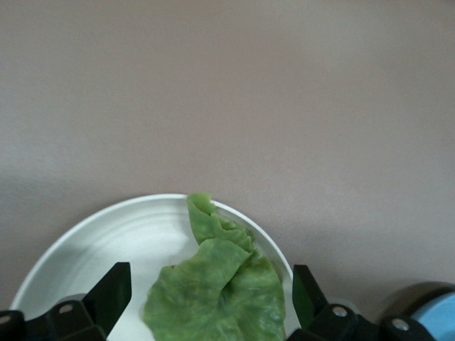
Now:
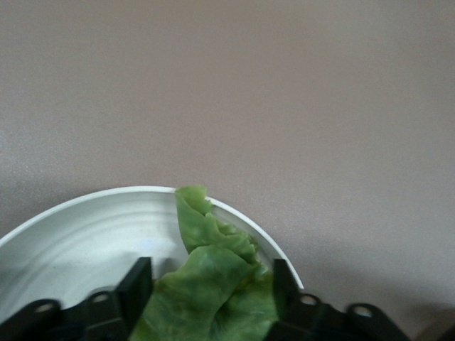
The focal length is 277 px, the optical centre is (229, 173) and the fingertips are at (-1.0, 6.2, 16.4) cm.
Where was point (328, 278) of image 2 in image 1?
[313, 260]
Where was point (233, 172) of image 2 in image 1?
[233, 177]
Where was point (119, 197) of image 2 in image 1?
[142, 204]
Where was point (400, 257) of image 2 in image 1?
[376, 242]
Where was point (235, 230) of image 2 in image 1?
[235, 225]
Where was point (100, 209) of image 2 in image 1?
[128, 213]
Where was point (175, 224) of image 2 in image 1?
[188, 222]
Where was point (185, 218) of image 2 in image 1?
[195, 218]
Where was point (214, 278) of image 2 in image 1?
[219, 263]
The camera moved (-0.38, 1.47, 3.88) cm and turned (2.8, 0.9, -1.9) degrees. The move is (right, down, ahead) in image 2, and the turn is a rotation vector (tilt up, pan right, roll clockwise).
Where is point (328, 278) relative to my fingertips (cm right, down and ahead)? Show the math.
In image 1: (313, 260)
Lens distortion: small
Corrected for the turn = (313, 260) rotated by (-2.8, -0.9, 1.9) degrees = (306, 277)
Shift in x = 306 − 328 = -22 px
Pixels from centre = 306 − 229 = 77 px
Depth = (focal length × move right − pixels from centre × move ahead) / shift = (277 × (-0.38) − 77 × 3.88) / (-22) = (-105.26 − 298.76) / (-22) = -404.02 / (-22) = 18.4 cm
Right of the camera = (x − centre x) × depth / focal length = (328 − 229) × 18.4 / 277 = 6.6 cm
Down from the camera = (y − centre y) × depth / focal length = (278 − 173) × 18.4 / 277 = 7.0 cm
From the fingertips = (right, down, depth) − fingertips = (6.6, 7.0, 18.4) − (-1.0, 6.2, 16.4) = (7.6, 0.8, 2.0) cm
Is that point where the fingertips would close? no
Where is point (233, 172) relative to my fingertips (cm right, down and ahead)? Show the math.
In image 1: (233, 177)
Lens distortion: small
Corrected for the turn = (233, 177) rotated by (-2.8, -0.9, 1.9) degrees = (228, 191)
Shift in y = 191 − 172 = 19 px
Pixels from centre = 191 − 173 = 18 px
Depth = (focal length × move down − pixels from centre × move ahead) / shift = (277 × 1.47 − 18 × 3.88) / 19 = (407.19 − 69.84) / 19 = 337.35 / 19 = 17.8 cm
Right of the camera = (x − centre x) × depth / focal length = (233 − 229) × 17.8 / 277 = 0.3 cm
Down from the camera = (y − centre y) × depth / focal length = (172 − 173) × 17.8 / 277 = -0.1 cm
From the fingertips = (right, down, depth) − fingertips = (0.3, -0.1, 17.8) − (-1.0, 6.2, 16.4) = (1.3, -6.3, 1.4) cm
Is that point where the fingertips would close? no
